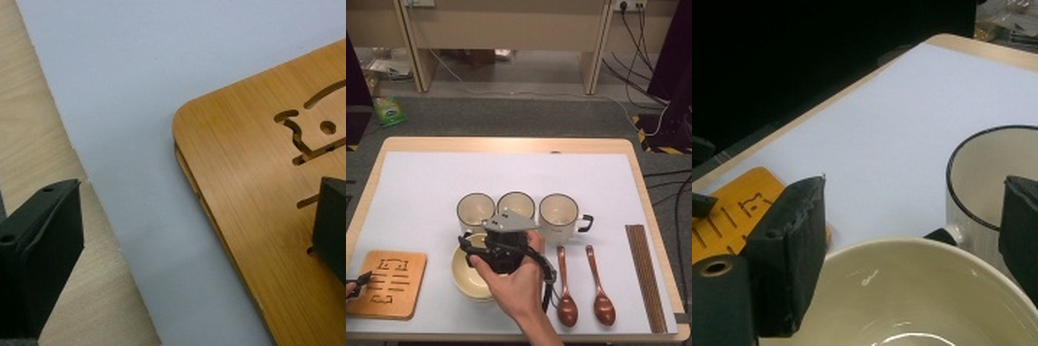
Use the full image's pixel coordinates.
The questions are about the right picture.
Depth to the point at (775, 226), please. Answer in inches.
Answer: 2.9 in
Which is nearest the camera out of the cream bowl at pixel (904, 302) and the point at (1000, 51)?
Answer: the cream bowl at pixel (904, 302)
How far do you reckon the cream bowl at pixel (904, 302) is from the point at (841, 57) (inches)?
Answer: 57.7 in
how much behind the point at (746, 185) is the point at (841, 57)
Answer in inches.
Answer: 45.3 in
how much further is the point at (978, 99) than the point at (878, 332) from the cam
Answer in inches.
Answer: 9.5 in
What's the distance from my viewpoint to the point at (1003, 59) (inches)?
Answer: 20.3 in
